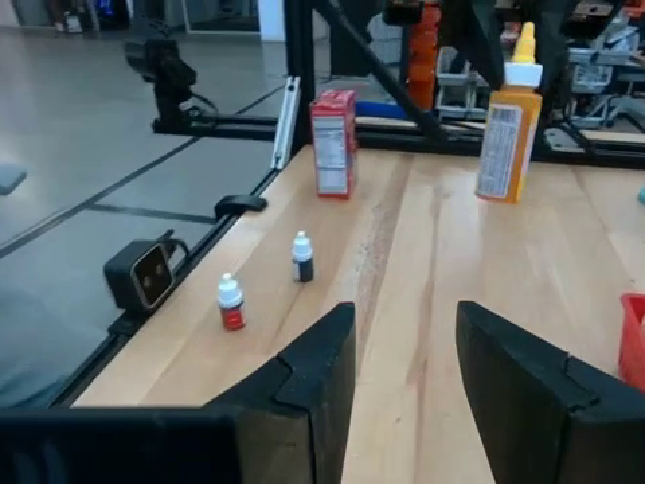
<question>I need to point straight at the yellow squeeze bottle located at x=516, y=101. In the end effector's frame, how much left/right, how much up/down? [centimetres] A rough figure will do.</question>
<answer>9 centimetres to the right; 4 centimetres up</answer>
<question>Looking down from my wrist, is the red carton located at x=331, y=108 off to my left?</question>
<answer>yes</answer>
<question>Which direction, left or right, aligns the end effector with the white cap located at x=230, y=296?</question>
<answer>left</answer>
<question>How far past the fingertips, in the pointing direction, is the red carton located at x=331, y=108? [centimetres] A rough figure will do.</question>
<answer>~42 centimetres</answer>
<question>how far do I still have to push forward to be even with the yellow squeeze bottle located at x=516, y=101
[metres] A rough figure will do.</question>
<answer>~0.21 metres</answer>
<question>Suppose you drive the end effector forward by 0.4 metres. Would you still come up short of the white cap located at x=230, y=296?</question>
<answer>no</answer>
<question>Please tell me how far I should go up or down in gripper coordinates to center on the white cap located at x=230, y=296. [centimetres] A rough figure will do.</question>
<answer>10 centimetres down</answer>
